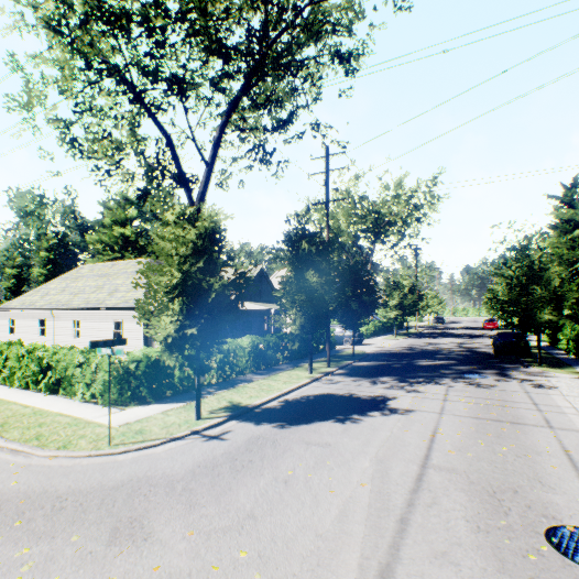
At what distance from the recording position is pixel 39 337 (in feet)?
97.1

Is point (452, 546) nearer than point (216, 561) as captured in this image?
No

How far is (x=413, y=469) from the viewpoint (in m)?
7.08

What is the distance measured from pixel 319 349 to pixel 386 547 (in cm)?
2204

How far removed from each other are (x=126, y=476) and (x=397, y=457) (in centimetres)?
566

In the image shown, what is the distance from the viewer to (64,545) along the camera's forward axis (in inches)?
180

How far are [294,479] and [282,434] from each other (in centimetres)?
249

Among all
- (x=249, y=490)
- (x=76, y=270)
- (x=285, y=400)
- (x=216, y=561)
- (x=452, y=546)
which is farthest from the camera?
(x=76, y=270)

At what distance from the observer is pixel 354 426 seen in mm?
9664

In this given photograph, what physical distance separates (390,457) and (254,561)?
4.23m

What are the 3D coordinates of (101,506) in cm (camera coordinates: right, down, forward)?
(-310, 360, 551)

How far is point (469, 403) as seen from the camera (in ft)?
39.5

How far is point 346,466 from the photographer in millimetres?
7180

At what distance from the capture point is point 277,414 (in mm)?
10783

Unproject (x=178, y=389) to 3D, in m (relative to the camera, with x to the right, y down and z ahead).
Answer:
(-4.15, 3.76, 12.83)

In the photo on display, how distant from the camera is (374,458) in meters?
7.58

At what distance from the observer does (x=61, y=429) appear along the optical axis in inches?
351

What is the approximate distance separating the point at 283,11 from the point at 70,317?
2535 centimetres

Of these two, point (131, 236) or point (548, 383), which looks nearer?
point (548, 383)

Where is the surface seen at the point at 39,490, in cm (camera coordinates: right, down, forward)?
(-452, 364, 599)

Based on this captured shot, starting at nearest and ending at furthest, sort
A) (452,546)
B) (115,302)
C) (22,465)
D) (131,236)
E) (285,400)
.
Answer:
(452,546), (22,465), (285,400), (115,302), (131,236)

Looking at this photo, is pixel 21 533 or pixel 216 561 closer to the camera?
pixel 216 561

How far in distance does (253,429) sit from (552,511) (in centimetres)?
636
